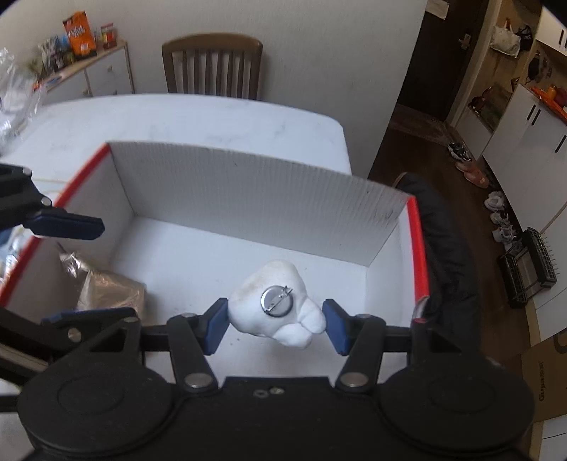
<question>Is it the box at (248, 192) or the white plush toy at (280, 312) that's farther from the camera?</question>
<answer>The box.</answer>
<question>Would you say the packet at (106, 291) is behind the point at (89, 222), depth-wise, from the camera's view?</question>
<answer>Yes.</answer>
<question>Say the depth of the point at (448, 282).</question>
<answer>23.7 cm.</answer>
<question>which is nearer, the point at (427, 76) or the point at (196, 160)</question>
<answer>The point at (196, 160).</answer>
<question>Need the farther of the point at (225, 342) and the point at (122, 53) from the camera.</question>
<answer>The point at (122, 53).</answer>
